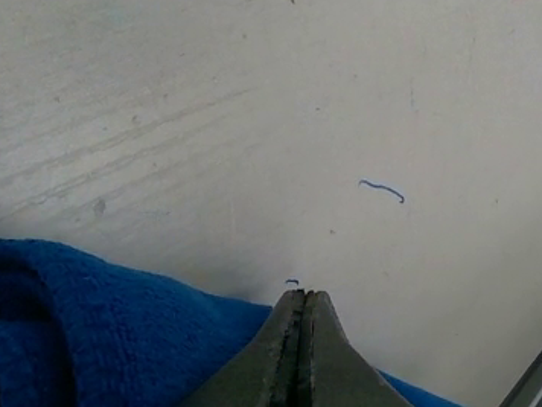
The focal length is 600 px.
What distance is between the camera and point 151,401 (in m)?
0.096

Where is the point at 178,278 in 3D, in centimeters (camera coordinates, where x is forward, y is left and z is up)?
(14.6, 2.2, -1.8)

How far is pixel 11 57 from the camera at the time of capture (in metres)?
0.117

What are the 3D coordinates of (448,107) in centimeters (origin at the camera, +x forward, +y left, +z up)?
(20.6, -6.3, 3.4)

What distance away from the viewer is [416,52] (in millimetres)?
191

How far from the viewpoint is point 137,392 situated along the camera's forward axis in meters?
0.096

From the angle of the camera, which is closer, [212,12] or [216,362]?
[216,362]

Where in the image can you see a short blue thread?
(379, 186)

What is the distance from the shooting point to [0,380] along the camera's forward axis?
0.309 ft

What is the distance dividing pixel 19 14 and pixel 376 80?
0.335 feet

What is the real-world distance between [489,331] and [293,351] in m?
0.173

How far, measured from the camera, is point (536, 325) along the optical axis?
277mm

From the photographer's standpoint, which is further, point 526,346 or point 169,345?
point 526,346

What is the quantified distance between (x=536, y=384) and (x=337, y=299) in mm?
161

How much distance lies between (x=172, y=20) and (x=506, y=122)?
0.153 m

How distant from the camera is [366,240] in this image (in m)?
0.188

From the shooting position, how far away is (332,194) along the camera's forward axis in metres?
0.175

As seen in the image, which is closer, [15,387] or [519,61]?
[15,387]
